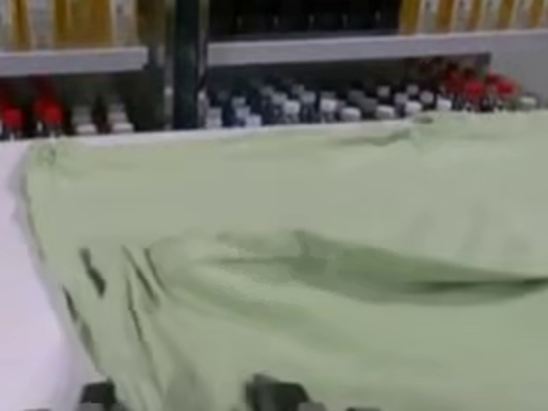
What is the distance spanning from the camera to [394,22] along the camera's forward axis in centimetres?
138.8

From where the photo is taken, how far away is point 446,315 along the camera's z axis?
1.017 feet

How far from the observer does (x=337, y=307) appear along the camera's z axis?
0.994ft

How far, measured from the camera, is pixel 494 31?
57.37 inches

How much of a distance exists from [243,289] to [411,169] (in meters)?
0.215

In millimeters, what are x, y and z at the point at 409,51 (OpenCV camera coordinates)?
(262, -306, 1374)

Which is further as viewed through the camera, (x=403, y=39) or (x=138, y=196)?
(x=403, y=39)

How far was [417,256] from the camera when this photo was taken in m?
0.343

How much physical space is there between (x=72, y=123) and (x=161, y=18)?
29.7 centimetres

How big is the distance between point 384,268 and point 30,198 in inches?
8.05

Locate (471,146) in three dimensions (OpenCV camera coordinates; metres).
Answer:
(0.146, -0.044, 0.525)

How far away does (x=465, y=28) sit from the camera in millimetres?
1434

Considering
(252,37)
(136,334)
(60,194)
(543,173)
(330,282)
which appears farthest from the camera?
(252,37)

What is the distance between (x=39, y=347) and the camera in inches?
10.00

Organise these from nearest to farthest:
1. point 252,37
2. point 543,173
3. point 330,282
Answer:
point 330,282
point 543,173
point 252,37

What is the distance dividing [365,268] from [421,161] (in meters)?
0.178

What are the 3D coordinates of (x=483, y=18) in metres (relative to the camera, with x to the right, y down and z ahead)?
(0.418, -0.381, 1.439)

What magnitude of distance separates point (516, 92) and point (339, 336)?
56.31 inches

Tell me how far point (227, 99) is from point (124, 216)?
1.099 meters

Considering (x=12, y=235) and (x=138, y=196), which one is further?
(x=138, y=196)

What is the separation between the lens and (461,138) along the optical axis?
1.755ft

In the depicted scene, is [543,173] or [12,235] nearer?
[12,235]

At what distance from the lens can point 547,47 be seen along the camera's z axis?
4.941 ft
